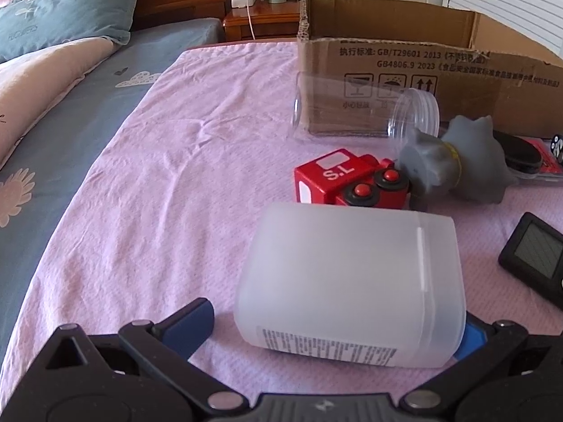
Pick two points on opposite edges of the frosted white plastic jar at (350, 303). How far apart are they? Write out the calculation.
Actual size ≈ 6.0 cm
Endpoints: (345, 361), (359, 207)
Apparent size = √((359 - 345)² + (361 - 207)²) = 155 px
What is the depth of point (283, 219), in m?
0.134
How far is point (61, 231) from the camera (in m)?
0.186
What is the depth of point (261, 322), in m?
0.113
